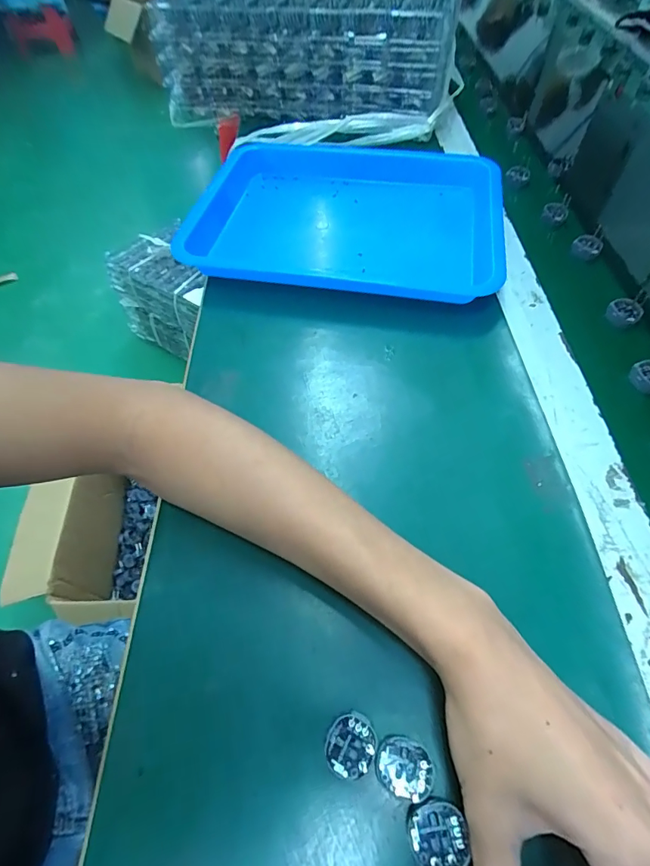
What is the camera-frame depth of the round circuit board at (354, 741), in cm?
22.2
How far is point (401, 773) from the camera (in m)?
0.213
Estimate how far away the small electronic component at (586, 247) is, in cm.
47.3
